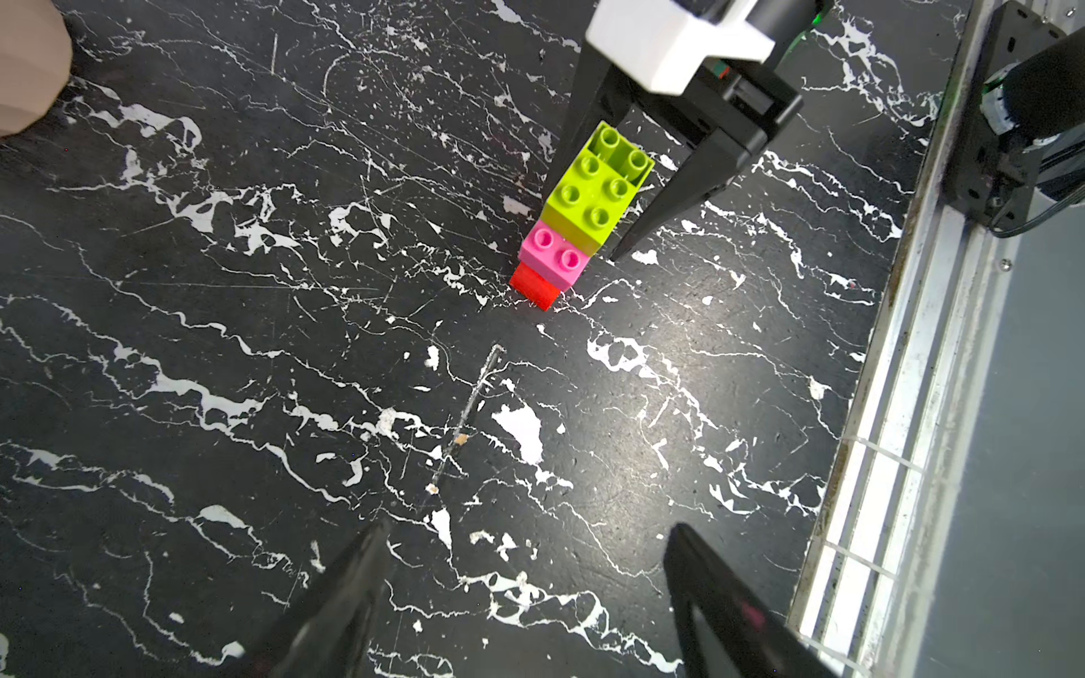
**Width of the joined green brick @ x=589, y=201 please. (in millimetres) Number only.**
31

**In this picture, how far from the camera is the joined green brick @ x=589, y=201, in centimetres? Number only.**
17.0

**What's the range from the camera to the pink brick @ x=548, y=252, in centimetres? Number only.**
18.9

